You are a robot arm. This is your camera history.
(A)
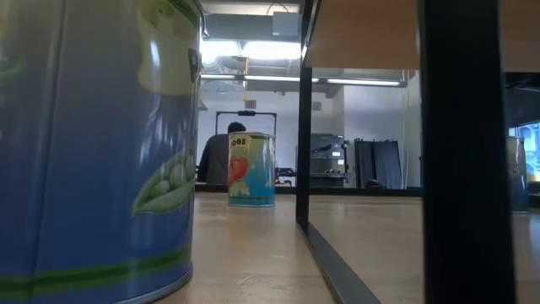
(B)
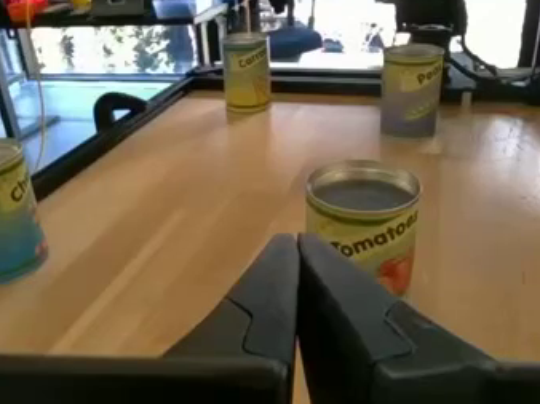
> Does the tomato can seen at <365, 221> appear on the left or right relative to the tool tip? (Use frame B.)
Right
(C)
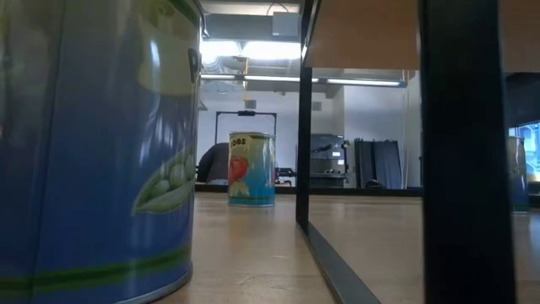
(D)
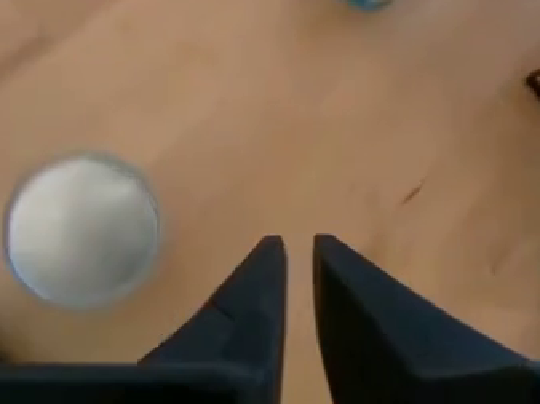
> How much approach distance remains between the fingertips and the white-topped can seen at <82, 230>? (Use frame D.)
10.6 cm
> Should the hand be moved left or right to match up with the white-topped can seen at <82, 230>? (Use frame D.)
Left
